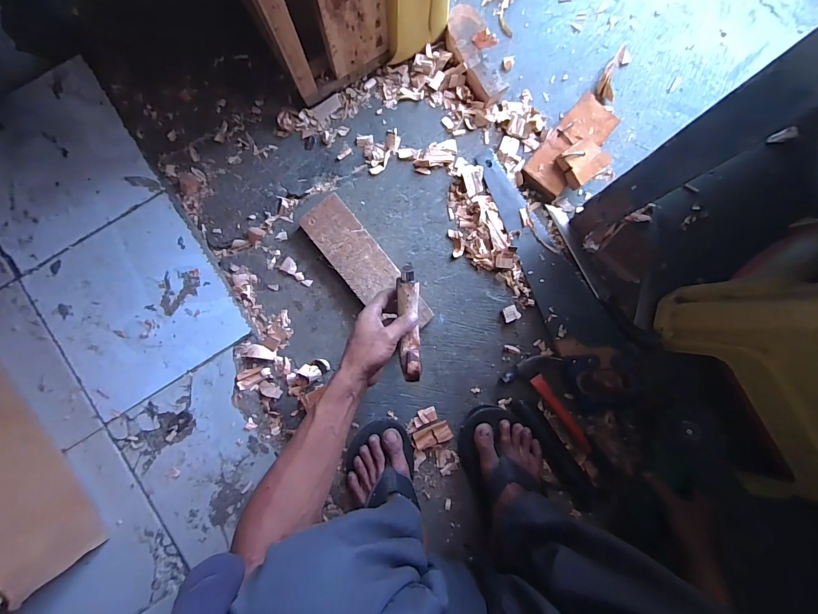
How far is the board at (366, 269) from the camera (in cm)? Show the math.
Endpoints: (319, 201), (422, 328)
Real size ≈ 28.6 cm
Apparent size = √((422 - 319)² + (328 - 201)²) = 164 px
Focal length ≈ 370 px
Distance from the camera = focal length × real size / apparent size = 370 × 28.6 / 164 = 64.5 cm
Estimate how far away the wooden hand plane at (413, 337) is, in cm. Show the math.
Endpoints: (407, 264), (410, 381)
Real size ≈ 16.1 cm
Apparent size = √((410 - 407)² + (381 - 264)²) = 117 px
Distance from the camera = focal length × real size / apparent size = 370 × 16.1 / 117 = 50.9 cm
